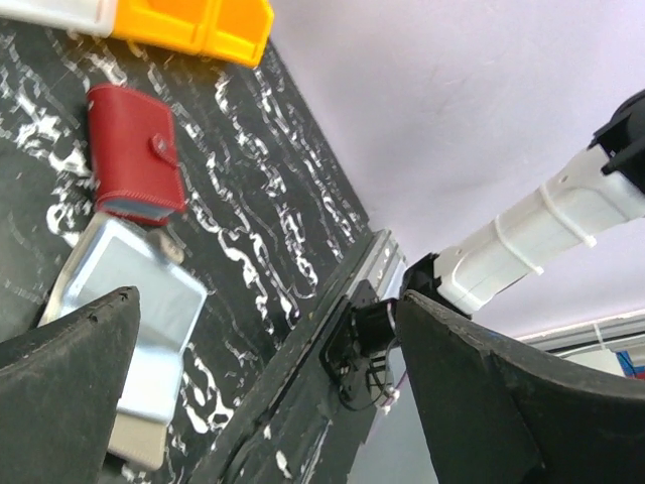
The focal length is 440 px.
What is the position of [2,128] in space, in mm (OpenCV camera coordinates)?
(-220, -78, 275)

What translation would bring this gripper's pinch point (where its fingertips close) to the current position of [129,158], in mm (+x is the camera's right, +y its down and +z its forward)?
(-129, -83, 172)

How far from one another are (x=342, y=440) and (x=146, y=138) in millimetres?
366

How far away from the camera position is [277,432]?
1.315 ft

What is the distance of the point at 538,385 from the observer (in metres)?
0.07

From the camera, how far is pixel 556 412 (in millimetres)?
70

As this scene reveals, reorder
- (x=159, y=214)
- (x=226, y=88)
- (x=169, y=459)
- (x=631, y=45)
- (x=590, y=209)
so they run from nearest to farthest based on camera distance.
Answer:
1. (x=169, y=459)
2. (x=159, y=214)
3. (x=590, y=209)
4. (x=226, y=88)
5. (x=631, y=45)

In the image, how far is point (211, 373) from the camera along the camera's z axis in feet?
1.17

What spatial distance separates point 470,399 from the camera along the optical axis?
0.323 ft

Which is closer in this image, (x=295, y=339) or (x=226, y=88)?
(x=295, y=339)

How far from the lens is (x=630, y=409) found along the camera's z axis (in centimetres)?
5.7

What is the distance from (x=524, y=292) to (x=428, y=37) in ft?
1.49

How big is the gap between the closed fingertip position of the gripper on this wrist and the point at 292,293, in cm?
35.5

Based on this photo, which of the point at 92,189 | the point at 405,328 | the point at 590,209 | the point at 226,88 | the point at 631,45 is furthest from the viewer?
the point at 631,45

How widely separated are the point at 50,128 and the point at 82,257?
0.345 feet

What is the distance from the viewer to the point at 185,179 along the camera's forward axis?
1.368 feet

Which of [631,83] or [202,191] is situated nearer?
[202,191]

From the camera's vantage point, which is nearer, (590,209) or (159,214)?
(159,214)

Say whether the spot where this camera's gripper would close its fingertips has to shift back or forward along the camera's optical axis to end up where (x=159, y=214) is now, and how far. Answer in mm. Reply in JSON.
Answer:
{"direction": "forward", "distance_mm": 199}

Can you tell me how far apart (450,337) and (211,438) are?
0.28 meters

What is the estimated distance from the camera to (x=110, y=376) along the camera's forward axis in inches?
4.58

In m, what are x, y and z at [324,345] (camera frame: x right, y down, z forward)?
(0.001, 0.122, 0.518)

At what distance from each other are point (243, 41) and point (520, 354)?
52.9 centimetres

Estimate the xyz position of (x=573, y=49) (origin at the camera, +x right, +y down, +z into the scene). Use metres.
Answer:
(0.336, -0.258, 0.624)

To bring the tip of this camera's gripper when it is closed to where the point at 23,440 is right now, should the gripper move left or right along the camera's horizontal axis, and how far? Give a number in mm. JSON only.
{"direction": "left", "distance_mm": 37}

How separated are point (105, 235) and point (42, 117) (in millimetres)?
110

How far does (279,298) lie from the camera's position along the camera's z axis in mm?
474
